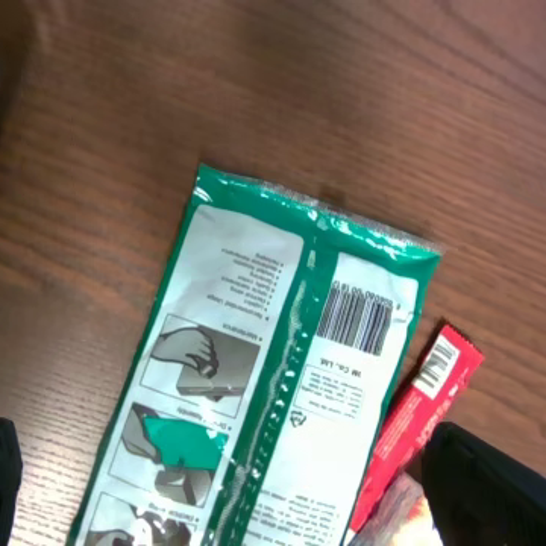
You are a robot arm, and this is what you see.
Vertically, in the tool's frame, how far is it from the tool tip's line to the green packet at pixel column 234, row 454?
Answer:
Down by 119 millimetres.
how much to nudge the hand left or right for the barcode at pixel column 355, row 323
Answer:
Right by 72 millimetres.
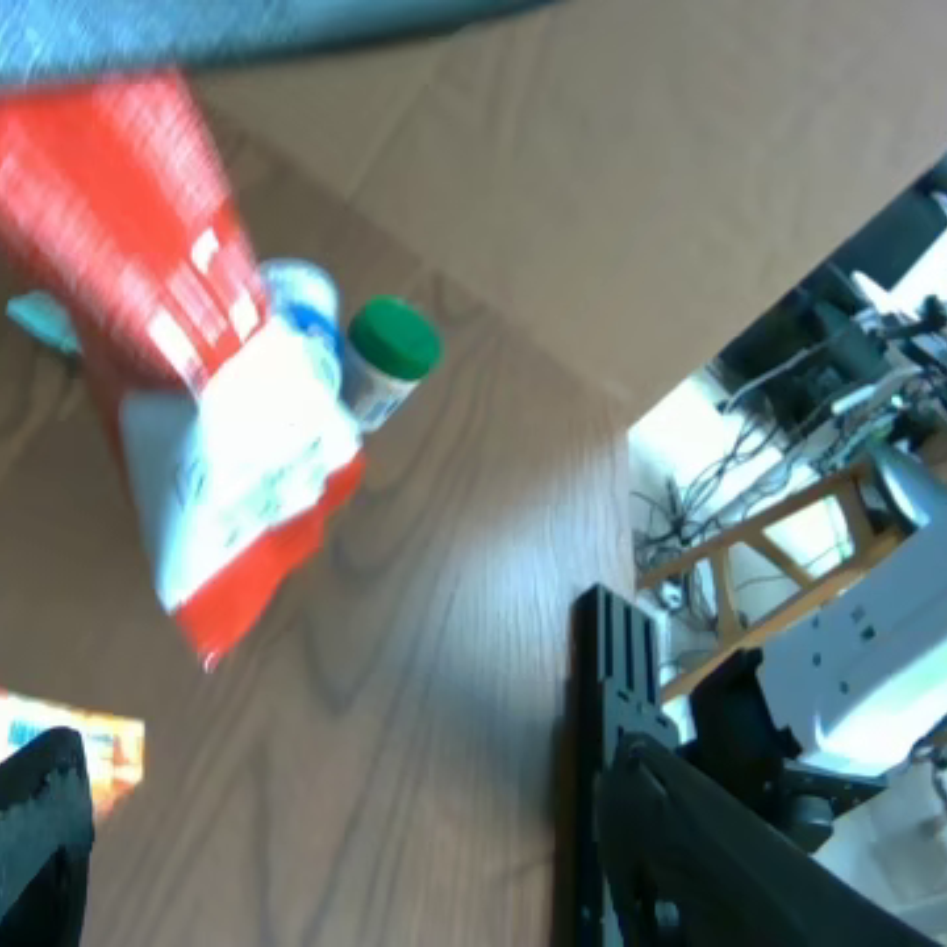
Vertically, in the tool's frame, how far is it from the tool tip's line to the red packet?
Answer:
Up by 62 millimetres.
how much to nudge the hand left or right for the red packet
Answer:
Left by 25 millimetres.
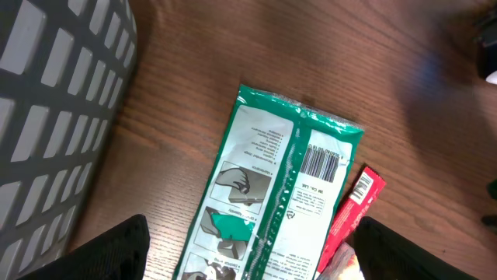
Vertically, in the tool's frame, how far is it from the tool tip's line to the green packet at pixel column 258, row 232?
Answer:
Down by 118 millimetres.
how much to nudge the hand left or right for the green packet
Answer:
Right by 8 millimetres.
